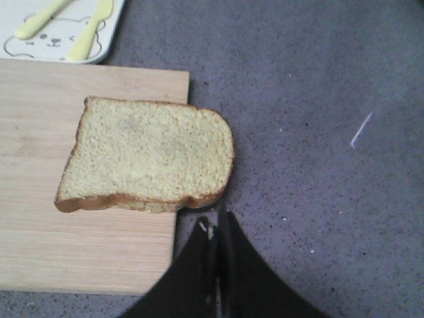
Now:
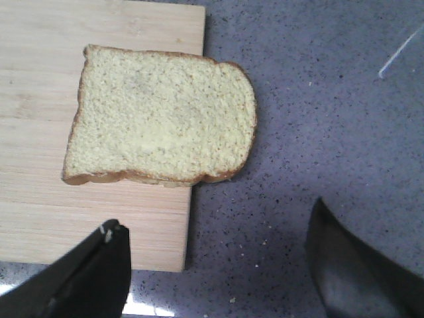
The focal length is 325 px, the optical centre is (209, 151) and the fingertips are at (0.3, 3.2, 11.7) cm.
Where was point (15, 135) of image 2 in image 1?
[14, 170]
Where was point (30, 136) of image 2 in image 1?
[28, 171]
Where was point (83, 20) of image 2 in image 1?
[85, 81]
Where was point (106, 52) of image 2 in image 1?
[103, 101]
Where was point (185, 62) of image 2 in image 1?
[172, 108]
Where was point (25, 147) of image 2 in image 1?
[22, 180]
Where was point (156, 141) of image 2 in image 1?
[144, 169]
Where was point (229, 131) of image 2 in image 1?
[210, 161]
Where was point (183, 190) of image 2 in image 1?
[168, 215]
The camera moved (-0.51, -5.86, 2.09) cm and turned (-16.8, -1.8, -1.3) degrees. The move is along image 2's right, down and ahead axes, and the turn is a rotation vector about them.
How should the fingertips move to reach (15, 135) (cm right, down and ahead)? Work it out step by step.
Match in image 1: (14, 170)
Lens distortion: small
Corrected for the turn = (14, 170) rotated by (16.8, 1.8, 1.3) degrees = (23, 69)
Shift in y = 69 − 135 = -66 px
Pixels from centre = 69 − 151 = -82 px
Depth = (focal length × move down − pixels from centre × move ahead) ÷ shift = (325 × (-5.86) − (-82) × 2.09) ÷ (-66) = (-1904.5 − (-171.38)) ÷ (-66) = -1733.12 ÷ (-66) = 26.3 cm
Right of the camera = (x − centre x) × depth ÷ focal length = (15 − 209) × 26.3 ÷ 325 = -15.7 cm
Down from the camera = (y − centre y) × depth ÷ focal length = (135 − 151) × 26.3 ÷ 325 = -1.3 cm
From the fingertips = (right, down, depth) − fingertips = (-15.7, -1.3, 26.3) − (0.3, 3.2, 11.7) = (-16.0, -4.5, 14.6) cm
Between the fingers? no
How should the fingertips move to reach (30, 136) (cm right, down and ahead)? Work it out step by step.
Match in image 1: (28, 171)
Lens distortion: small
Corrected for the turn = (28, 171) rotated by (16.8, 1.8, 1.3) degrees = (37, 71)
Shift in y = 71 − 136 = -65 px
Pixels from centre = 71 − 151 = -80 px
Depth = (focal length × move down − pixels from centre × move ahead) ÷ shift = (325 × (-5.86) − (-80) × 2.09) ÷ (-65) = (-1904.5 − (-167.2)) ÷ (-65) = -1737.3 ÷ (-65) = 26.7 cm
Right of the camera ≈ -14.6 cm
Down from the camera ≈ -1.2 cm
From the fingertips = (right, down, depth) − fingertips = (-14.6, -1.2, 26.7) − (0.3, 3.2, 11.7) = (-14.9, -4.4, 15.0) cm
Between the fingers? no
